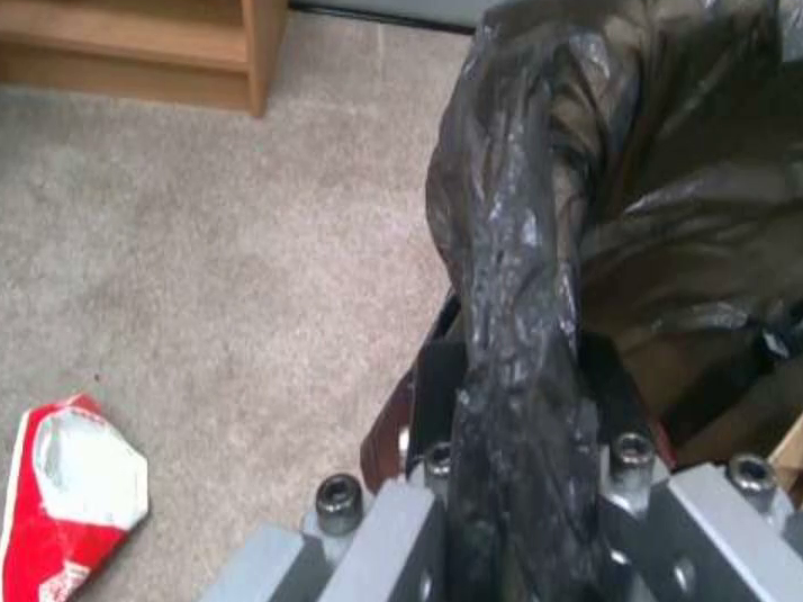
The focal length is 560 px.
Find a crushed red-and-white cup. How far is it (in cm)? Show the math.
Pixel: (63, 514)
Edges: (4, 516), (127, 535)
Apparent span = √((127 - 4)² + (535 - 516)²) = 124 px
True span ≈ 11.1 cm
Depth = focal length × true span / apparent span = 560 × 11.1 / 124 = 50.1 cm
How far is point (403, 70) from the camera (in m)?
1.085
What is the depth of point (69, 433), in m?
0.516
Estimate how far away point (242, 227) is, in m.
0.769
